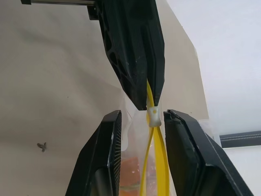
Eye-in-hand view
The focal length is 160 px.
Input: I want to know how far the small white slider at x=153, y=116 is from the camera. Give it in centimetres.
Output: 9.6 cm
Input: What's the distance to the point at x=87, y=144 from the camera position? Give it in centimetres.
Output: 6.7 cm
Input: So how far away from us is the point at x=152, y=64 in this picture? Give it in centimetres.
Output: 9.1 cm
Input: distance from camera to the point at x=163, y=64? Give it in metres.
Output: 0.093 m
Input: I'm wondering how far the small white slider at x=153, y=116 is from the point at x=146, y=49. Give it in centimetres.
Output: 3.9 cm
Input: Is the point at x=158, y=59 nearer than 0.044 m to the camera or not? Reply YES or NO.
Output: NO
